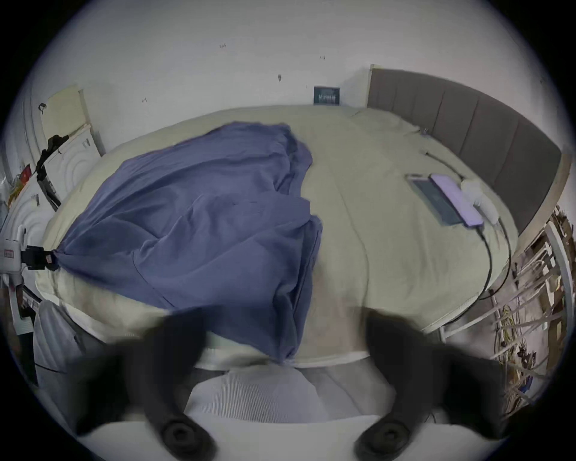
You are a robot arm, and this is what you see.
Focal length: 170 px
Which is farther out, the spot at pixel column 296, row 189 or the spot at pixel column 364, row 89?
The spot at pixel column 364, row 89

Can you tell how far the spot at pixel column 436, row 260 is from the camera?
Approximately 15.5 centimeters

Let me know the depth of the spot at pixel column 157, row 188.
Approximately 27.2 centimeters

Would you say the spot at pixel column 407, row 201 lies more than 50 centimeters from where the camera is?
No

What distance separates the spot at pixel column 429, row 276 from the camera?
Approximately 14.7 centimeters

